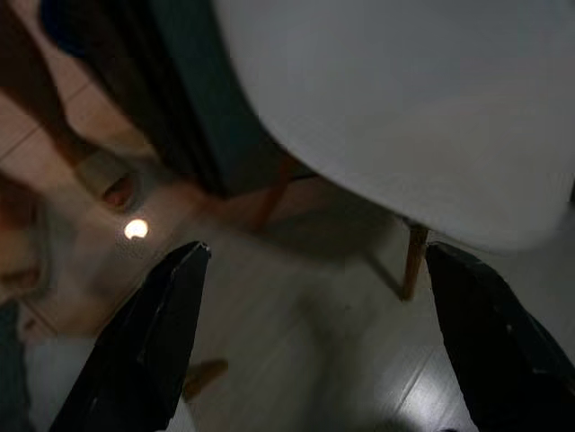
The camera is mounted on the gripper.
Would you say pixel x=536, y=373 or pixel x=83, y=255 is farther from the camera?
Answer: pixel x=83, y=255
